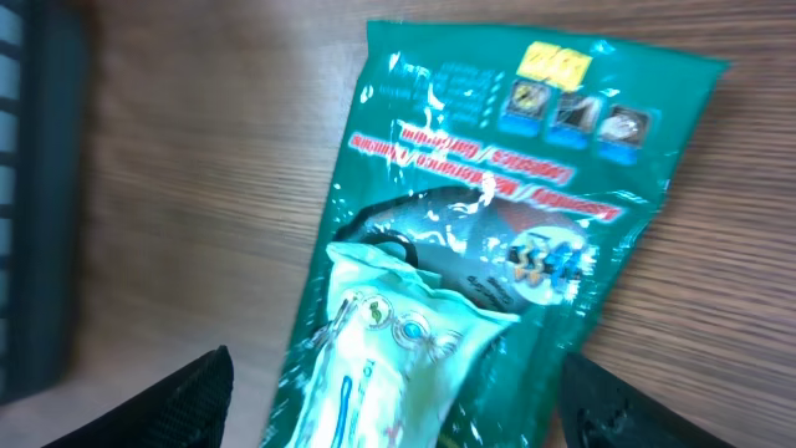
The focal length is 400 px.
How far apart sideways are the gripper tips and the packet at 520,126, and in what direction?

Around 1.9 in to the right.

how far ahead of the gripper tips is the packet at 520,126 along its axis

Still 3.3 in.

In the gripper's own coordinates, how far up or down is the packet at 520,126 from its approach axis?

Shift 1.6 in up.

